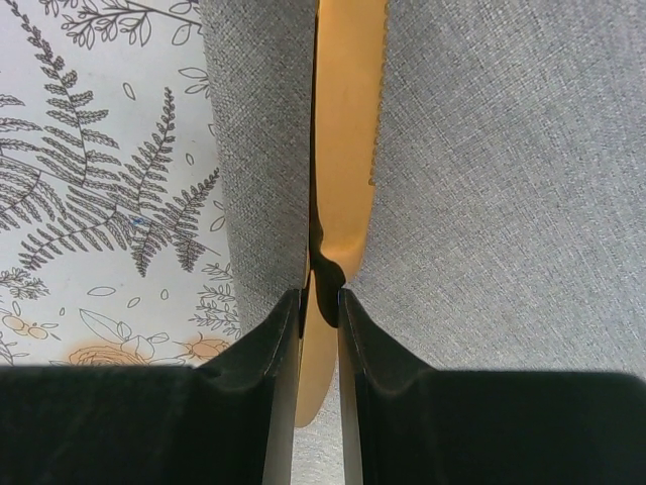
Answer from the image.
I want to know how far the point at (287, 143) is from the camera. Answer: The point at (287, 143) sits about 12.2 cm away.
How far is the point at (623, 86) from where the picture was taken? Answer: I'd say 11.6 cm.
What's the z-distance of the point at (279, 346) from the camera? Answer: 9.0 cm, roughly.
